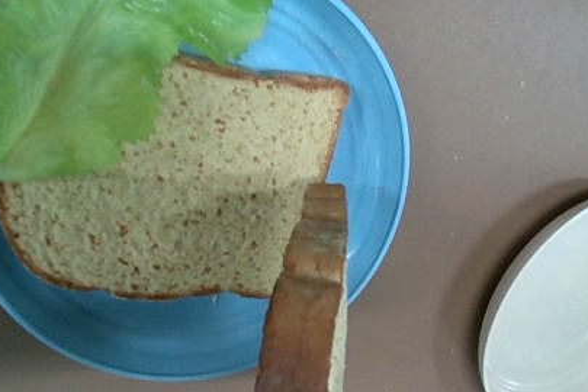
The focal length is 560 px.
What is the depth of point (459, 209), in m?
0.357
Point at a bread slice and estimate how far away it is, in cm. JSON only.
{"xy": [195, 217], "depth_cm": 25.8}
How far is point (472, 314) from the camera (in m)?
0.409
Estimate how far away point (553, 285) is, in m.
0.426
